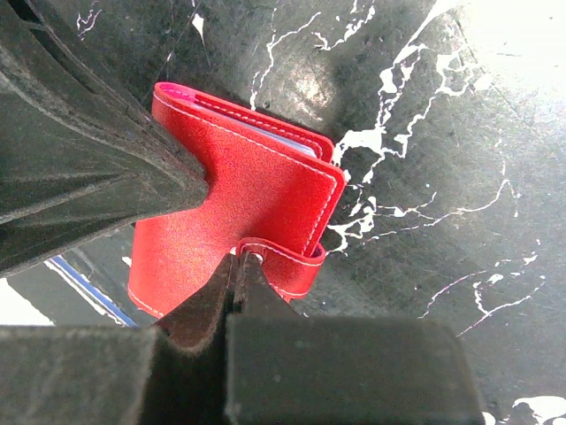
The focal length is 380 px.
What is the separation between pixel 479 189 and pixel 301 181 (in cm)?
6.2

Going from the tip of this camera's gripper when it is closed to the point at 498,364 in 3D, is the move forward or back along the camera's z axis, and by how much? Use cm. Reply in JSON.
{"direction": "forward", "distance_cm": 1.9}

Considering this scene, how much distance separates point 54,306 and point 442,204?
9.42 inches

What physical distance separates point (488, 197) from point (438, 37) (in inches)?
2.22

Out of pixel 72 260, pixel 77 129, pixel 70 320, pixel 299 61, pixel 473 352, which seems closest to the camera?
pixel 77 129

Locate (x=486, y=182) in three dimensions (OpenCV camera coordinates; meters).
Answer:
(0.070, -0.010, 0.135)

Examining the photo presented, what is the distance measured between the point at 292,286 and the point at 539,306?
94 millimetres

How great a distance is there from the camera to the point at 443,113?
5.10 inches

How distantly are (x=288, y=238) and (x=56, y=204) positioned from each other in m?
0.08

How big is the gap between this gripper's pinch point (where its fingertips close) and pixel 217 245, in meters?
0.01

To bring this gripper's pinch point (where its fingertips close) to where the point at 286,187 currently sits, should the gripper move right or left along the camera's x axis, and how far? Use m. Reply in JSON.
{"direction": "right", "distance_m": 0.018}

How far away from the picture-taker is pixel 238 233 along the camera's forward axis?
5.97 inches

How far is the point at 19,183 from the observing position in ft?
0.31

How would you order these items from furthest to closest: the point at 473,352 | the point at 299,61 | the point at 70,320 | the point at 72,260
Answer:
1. the point at 70,320
2. the point at 72,260
3. the point at 473,352
4. the point at 299,61

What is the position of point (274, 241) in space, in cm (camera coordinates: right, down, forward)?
(-0.4, 1.1, 14.8)

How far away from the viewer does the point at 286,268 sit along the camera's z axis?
0.15 m

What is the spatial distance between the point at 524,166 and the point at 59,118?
0.448 feet

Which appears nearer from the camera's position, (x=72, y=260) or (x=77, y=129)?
(x=77, y=129)

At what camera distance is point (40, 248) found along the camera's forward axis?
0.353ft

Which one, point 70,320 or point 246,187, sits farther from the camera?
point 70,320

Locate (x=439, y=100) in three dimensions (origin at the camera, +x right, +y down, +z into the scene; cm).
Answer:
(5.1, -3.6, 12.8)

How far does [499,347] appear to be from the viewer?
0.534 feet

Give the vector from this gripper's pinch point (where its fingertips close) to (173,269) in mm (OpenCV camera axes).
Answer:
(-31, 6, 18)

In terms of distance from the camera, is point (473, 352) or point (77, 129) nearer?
point (77, 129)

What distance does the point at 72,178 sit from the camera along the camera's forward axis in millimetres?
102

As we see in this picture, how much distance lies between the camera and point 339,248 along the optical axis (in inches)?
6.42

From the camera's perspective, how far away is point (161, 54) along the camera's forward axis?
0.15 m
